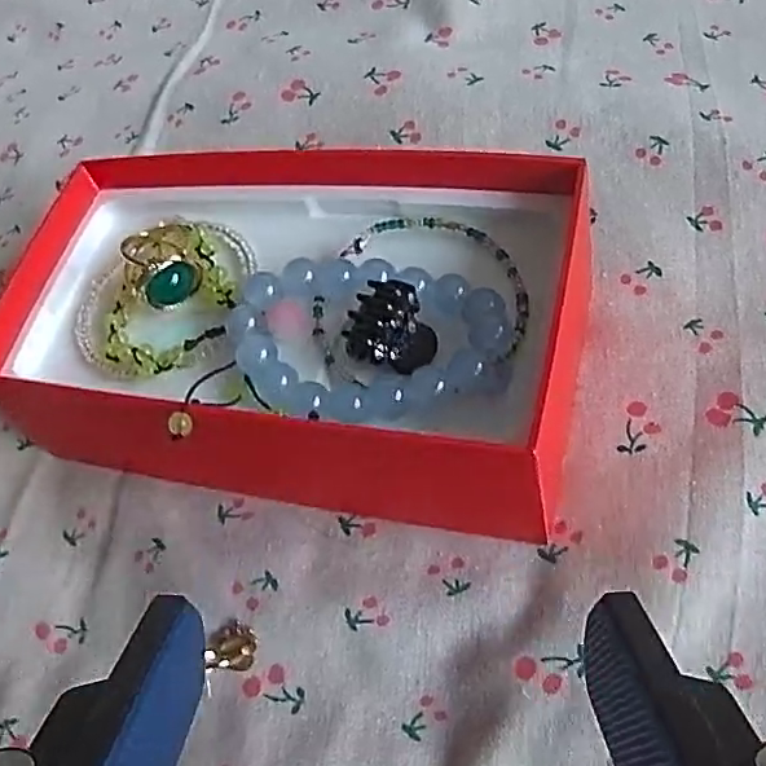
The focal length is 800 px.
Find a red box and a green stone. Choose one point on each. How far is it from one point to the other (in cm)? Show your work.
Red box: pixel (456, 483), depth ≈ 19.3 cm
Green stone: pixel (175, 285), depth ≈ 23.5 cm
Difference in the image plane ≈ 10.0 cm
Depth difference = 23.5 - 19.3 = 4.2 cm
Distance = √(difference in the image plane² + depth difference²) = √(10.0² + 4.2²) = 10.8 cm
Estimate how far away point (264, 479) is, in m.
0.23
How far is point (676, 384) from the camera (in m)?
0.23
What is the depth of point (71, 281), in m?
0.26
